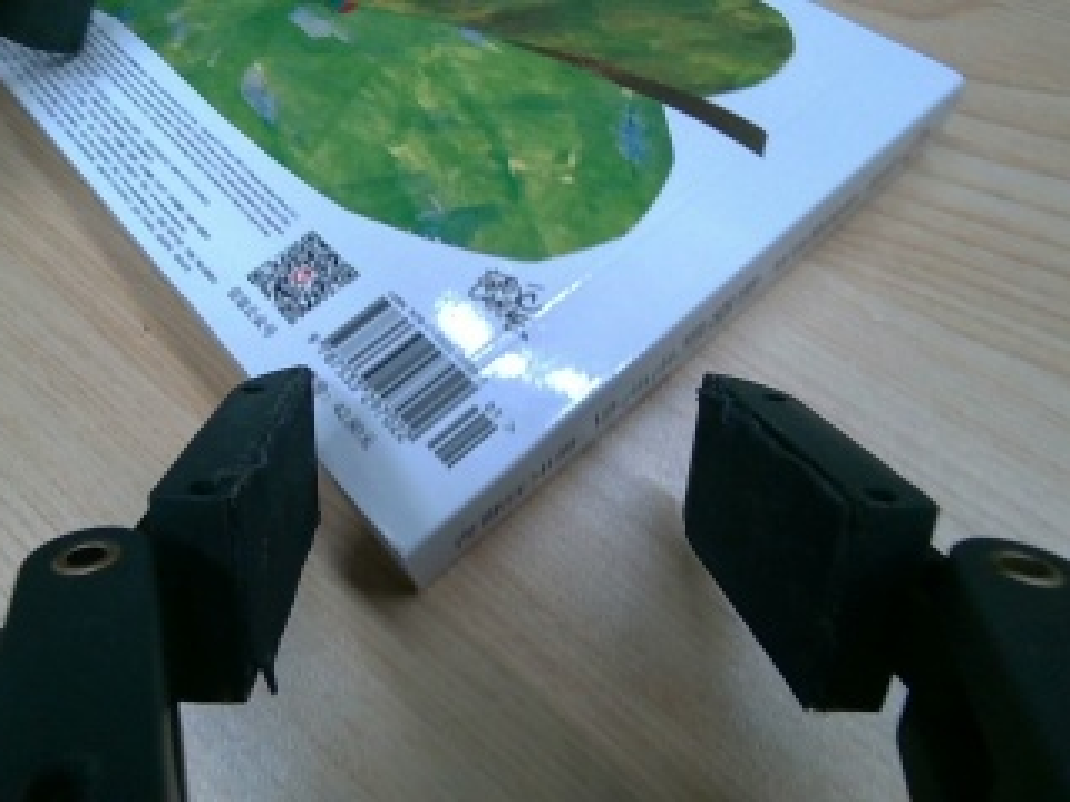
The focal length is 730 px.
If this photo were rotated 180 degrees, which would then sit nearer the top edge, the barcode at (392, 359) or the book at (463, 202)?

the barcode

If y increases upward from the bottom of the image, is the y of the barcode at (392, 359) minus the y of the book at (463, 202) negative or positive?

negative

